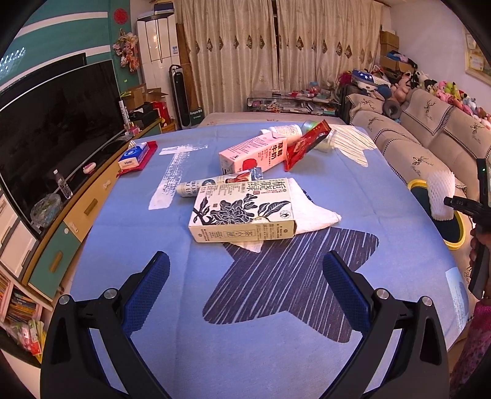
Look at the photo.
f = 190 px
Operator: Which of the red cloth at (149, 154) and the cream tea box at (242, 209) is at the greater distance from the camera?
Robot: The red cloth
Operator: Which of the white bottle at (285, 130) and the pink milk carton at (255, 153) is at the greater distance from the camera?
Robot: The white bottle
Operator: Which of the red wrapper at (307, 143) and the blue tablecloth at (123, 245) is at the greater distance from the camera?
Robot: The red wrapper
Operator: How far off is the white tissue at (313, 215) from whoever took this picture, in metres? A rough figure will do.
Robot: 0.23 m
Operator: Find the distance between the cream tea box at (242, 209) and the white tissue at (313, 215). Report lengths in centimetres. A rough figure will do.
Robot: 9 cm
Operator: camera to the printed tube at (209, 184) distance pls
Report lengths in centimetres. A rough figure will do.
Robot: 26 cm
